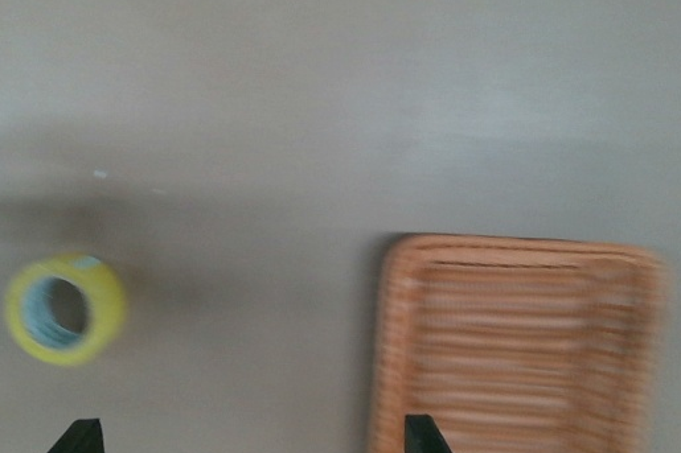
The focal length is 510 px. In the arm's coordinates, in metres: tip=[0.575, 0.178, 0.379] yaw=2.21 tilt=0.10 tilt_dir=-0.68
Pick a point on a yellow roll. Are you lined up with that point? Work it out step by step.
Yellow roll: pixel (37, 330)
Where the gripper would land: (311, 247)
Error right in the image ~ -0.266 m
Error up in the image ~ -0.076 m
Image right, in the arm's axes = (cos(yaw), sin(yaw)) = (cos(2.21), sin(2.21)) = (-0.597, 0.803)
Image up, in the arm's axes = (-sin(yaw), cos(yaw)) = (-0.803, -0.597)
Move = error right * image right + error up * image up = -0.266 * (-0.597, 0.803) + (-0.076) * (-0.803, -0.597) = (0.220, -0.168) m
Goal = tip + move = (0.575, 0.178) + (0.220, -0.168) = (0.795, 0.010) m
Length of the move = sqrt(0.220**2 + (-0.168)**2) = 0.277 m
Lined up (within 0.02 m)? 0.277 >= 0.02, so no
